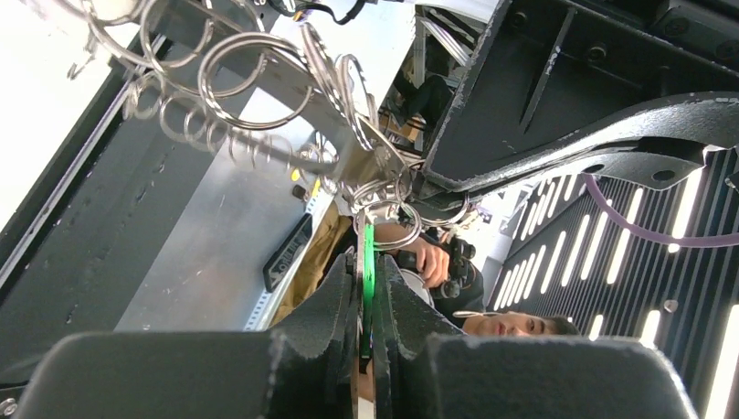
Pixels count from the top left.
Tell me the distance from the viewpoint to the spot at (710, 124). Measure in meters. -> 0.139 m, roughly.
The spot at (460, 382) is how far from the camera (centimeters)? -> Maybe 3.0 cm.
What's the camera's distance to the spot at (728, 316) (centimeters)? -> 224.0 cm or so.
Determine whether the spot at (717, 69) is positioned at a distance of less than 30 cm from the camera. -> yes
